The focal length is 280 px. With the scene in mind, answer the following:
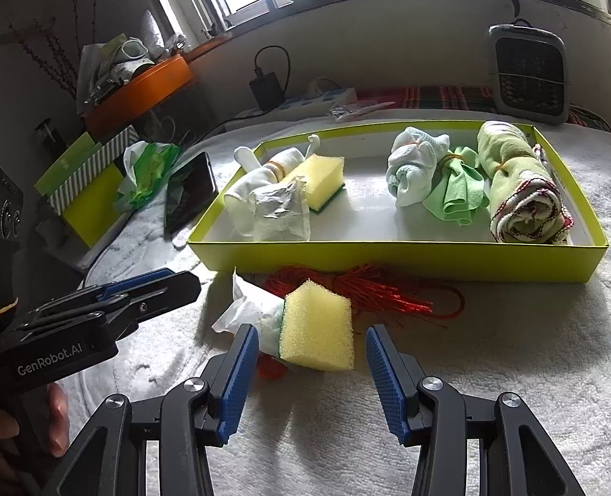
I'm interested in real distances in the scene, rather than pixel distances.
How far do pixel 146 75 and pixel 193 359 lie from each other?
1.774 feet

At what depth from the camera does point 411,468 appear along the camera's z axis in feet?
0.28

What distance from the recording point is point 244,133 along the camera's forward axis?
430 millimetres

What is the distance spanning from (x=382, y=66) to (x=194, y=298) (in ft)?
1.64

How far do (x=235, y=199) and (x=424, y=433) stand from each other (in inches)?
7.77

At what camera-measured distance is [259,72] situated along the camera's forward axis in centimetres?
43.4

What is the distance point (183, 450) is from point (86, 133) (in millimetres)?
567

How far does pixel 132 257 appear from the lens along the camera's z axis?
11.55 inches

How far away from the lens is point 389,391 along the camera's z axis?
0.08m

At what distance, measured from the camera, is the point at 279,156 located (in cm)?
24.1

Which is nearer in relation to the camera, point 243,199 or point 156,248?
point 243,199

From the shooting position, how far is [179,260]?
0.822 ft

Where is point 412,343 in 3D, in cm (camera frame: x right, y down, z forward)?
(5.5, 4.9, 13.0)

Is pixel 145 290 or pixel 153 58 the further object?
pixel 153 58

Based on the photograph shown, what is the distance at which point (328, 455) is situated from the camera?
10.4cm

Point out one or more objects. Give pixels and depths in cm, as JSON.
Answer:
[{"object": "rolled green towel", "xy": [524, 183], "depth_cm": 11.0}, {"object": "yellow-green tray", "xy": [402, 258], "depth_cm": 13.6}, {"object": "white rolled sock", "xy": [253, 183], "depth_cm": 21.6}, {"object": "green cloth", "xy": [458, 188], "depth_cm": 15.7}, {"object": "loose yellow sponge", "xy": [317, 331], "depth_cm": 11.7}, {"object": "white tissue", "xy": [248, 310], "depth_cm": 12.9}]

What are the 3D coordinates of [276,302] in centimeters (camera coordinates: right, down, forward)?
(-1.4, 2.7, 13.5)

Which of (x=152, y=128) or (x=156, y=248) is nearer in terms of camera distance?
(x=156, y=248)
